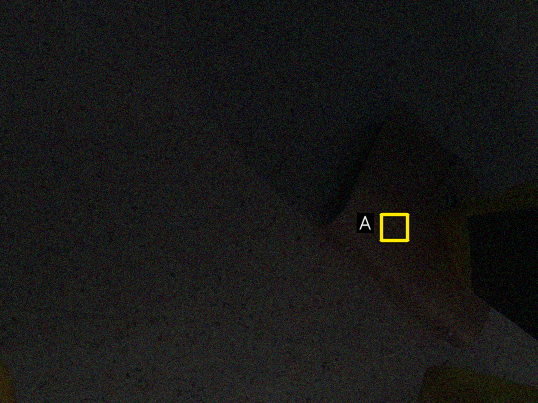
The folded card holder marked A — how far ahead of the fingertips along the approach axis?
approximately 10.2 cm

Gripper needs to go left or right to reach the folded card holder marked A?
right

